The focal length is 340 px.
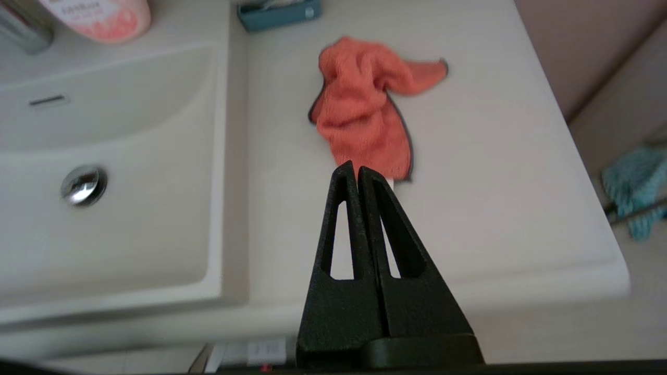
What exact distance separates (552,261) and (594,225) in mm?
54

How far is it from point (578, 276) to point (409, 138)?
209mm

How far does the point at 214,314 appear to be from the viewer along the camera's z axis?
0.37 m

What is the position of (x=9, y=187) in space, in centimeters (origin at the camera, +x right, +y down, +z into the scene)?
(-57.9, -0.2, 58.9)

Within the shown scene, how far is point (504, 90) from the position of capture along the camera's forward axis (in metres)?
0.37

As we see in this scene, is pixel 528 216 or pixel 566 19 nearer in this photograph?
pixel 528 216

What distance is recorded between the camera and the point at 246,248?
0.37 metres

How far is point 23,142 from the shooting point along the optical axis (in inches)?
23.04

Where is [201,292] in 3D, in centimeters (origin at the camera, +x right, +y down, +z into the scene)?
(-12.8, 9.9, 31.8)

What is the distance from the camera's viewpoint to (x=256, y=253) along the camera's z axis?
0.38m

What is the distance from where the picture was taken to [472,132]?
0.37 meters

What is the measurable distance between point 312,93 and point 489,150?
0.22m

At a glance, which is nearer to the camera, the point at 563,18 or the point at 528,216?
the point at 528,216

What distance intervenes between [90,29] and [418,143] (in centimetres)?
43.7

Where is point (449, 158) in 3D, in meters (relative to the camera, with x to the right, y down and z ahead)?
(0.124, -0.033, 0.363)

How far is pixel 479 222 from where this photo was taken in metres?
0.34

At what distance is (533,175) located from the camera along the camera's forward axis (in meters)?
0.34

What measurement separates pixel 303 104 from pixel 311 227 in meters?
0.16

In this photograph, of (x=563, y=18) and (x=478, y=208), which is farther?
(x=563, y=18)

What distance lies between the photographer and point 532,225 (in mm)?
326

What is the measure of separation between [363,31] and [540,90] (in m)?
0.22
